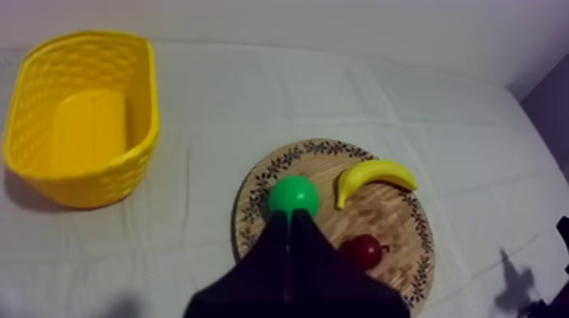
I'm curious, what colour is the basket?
Yellow
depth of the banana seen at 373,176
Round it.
51 centimeters
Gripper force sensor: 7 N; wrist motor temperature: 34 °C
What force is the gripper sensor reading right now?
7 N
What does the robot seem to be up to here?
Reaching for a round green object
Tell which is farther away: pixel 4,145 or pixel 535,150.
Pixel 535,150
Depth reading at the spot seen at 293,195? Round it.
41 centimeters
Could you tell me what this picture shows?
A dark gripper is over a round wooden board with a leafy border holding a banana, a round green object and a small red one, with a yellow basket nearby on a white cloth.
